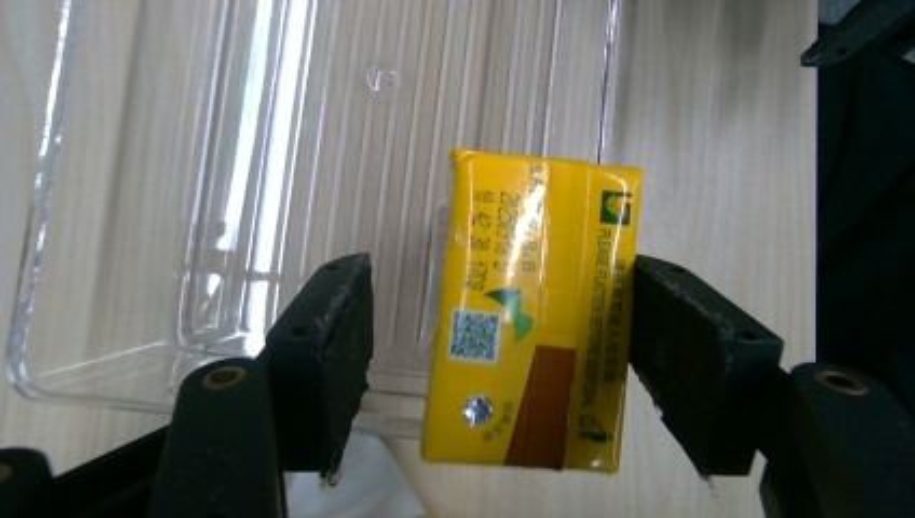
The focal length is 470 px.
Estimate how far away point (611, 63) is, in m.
0.22
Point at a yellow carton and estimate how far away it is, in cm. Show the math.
Location: (531, 339)
Edges: (519, 464), (550, 159)
Apparent size = sqrt((550 - 519)^2 + (464 - 159)^2) = 307 px
True size: about 6.2 cm
Distance = focal length * true size / apparent size = 470 * 6.2 / 307 = 9.5 cm
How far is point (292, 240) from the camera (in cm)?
20.7
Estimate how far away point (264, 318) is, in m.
0.20
